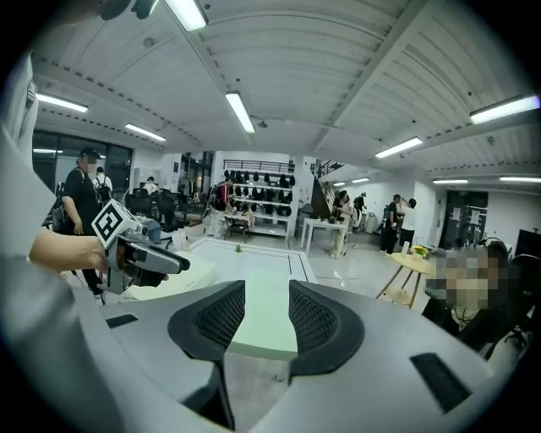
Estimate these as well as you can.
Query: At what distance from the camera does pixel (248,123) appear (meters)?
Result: The depth is 2.027 meters.
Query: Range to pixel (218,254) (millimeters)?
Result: Somewhere near 753 millimeters.
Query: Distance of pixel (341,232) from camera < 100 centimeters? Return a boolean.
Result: False
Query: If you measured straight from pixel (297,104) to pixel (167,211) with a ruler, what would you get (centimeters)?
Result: They're about 301.2 centimeters apart.
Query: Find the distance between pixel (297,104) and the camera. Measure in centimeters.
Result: Depth: 178.9 centimeters.
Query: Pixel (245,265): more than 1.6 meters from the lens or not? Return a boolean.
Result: False
